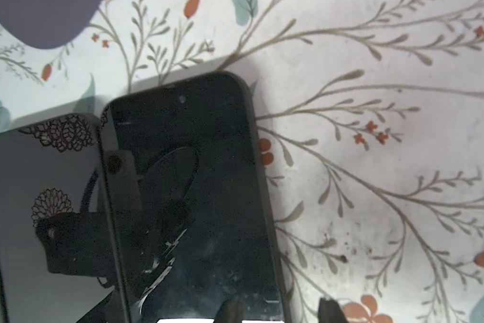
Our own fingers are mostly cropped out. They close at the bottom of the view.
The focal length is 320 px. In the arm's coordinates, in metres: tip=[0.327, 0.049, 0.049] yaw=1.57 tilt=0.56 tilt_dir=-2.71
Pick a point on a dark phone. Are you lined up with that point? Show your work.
Dark phone: at (196, 115)
Where the gripper would land: (301, 270)
Gap right in the image ≈ -0.041 m
Gap up in the image ≈ 0.060 m
Image right, in the arm's axes = (cos(yaw), sin(yaw)) = (cos(1.57), sin(1.57)) = (0.001, 1.000)
Image up, in the arm's axes = (-sin(yaw), cos(yaw)) = (-1.000, 0.001)
Move = gap right * image right + gap up * image up = -0.041 * (0.001, 1.000) + 0.060 * (-1.000, 0.001) = (-0.060, -0.041) m
New position = tip + move = (0.327, 0.049) + (-0.060, -0.041) = (0.267, 0.008) m
Length of the move = sqrt((-0.060)^2 + (-0.041)^2) = 0.073 m
Lined up (within 0.02 m)? 0.073 >= 0.02, so no
